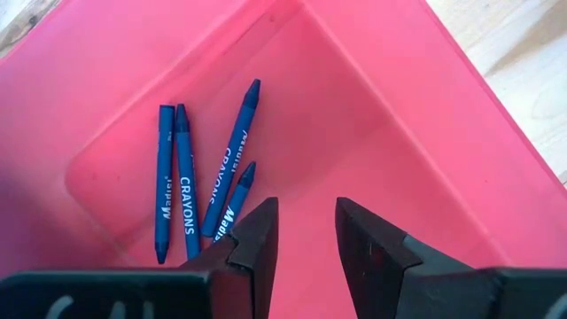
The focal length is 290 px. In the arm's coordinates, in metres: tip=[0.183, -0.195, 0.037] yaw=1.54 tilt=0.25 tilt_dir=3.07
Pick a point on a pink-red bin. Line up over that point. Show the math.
Pink-red bin: at (399, 133)
Going straight down, the gripper lands at: (302, 186)
Gap right in the image ≈ 0.054 m
Gap up in the image ≈ 0.030 m
Image right, in the arm's axes = (cos(yaw), sin(yaw)) = (cos(1.54), sin(1.54)) = (0.031, 1.000)
Image up, in the arm's axes = (-sin(yaw), cos(yaw)) = (-1.000, 0.031)
Move = gap right × image right + gap up × image up = 0.054 × (0.031, 1.000) + 0.030 × (-1.000, 0.031) = (-0.028, 0.055) m
Target = tip + move = (0.183, -0.195) + (-0.028, 0.055) = (0.155, -0.140) m
Length of the move = √((-0.028)² + 0.055²) = 0.062 m
Already lined up (within 0.02 m)? 0.062 ≥ 0.02, so no
